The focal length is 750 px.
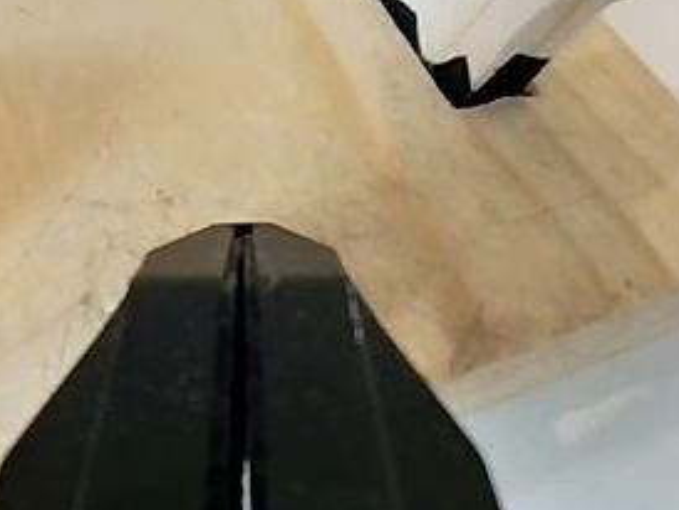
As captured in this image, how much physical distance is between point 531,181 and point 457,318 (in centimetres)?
2.5

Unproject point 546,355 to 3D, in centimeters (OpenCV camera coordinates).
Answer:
(2.8, 1.4, 11.0)

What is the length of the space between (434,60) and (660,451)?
2.69 inches

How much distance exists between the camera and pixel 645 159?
11.8 centimetres

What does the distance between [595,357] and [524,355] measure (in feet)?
0.065

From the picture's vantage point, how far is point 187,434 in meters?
0.062

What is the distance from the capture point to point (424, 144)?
0.115 metres

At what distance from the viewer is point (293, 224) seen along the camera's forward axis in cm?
10.7

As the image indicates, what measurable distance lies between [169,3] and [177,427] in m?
0.085

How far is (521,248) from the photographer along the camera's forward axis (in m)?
0.110

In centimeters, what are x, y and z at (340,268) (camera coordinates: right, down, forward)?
(0.0, 0.1, 8.4)

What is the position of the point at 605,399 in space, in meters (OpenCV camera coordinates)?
(0.040, 0.022, 0.124)

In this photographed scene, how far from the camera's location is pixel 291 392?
0.065 m

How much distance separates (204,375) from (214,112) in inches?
2.31

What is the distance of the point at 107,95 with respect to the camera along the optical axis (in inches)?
4.46

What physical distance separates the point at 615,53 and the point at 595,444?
2.42 inches

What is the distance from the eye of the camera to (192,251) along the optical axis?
0.291 feet

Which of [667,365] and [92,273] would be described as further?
[667,365]

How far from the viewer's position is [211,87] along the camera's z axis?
0.381ft
